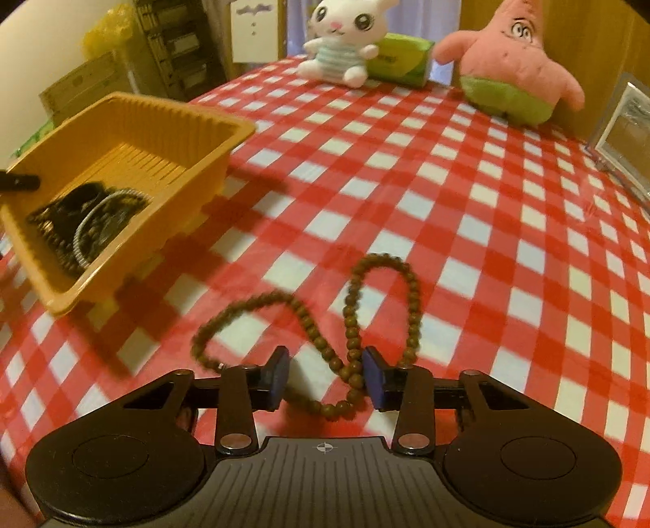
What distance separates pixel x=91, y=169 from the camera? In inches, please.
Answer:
approx. 11.2 inches
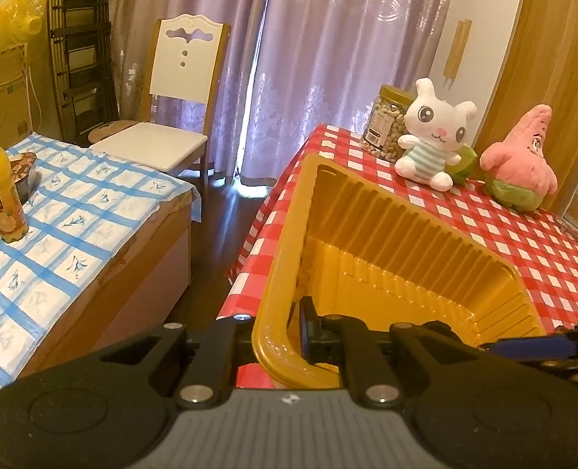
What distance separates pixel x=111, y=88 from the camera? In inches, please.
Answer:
approx. 64.3 inches
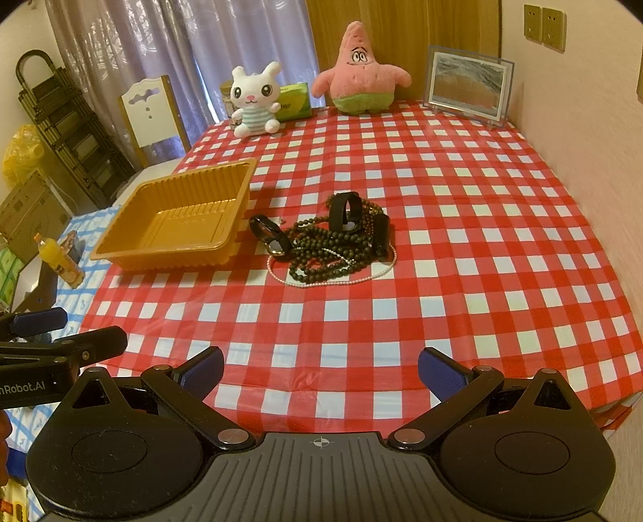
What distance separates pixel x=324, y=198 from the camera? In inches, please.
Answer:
approx. 18.8 inches
